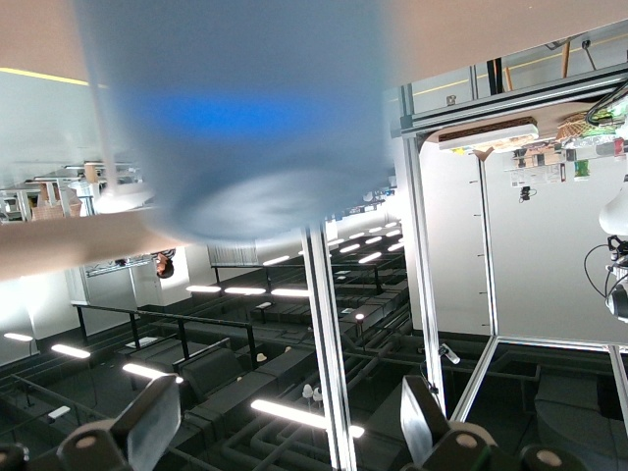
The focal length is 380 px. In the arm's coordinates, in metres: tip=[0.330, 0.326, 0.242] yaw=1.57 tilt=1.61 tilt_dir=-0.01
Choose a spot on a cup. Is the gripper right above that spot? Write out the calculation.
Cup: at (245, 118)
Where the gripper would land: (235, 22)
Offset right in the picture ≈ 0.001 m
Offset up in the picture ≈ 0.018 m, after correcting for the viewing angle (in raw pixels, the point is below the landing spot)
Picture right, in the arm's axes = (cos(yaw), sin(yaw)) = (cos(1.57), sin(1.57)) = (0.001, 1.000)
Picture up, in the arm's axes = (-sin(yaw), cos(yaw)) = (-1.000, 0.001)
Move = offset right · picture right + offset up · picture up = 0.001 · (0.001, 1.000) + 0.018 · (-1.000, 0.001) = (-0.018, 0.001) m
Target = tip + move = (0.330, 0.326) + (-0.018, 0.001) = (0.312, 0.327) m
Distance to move = √((-0.018)² + 0.001²) = 0.018 m
Lined up (within 0.02 m)? 0.018 < 0.02, so yes
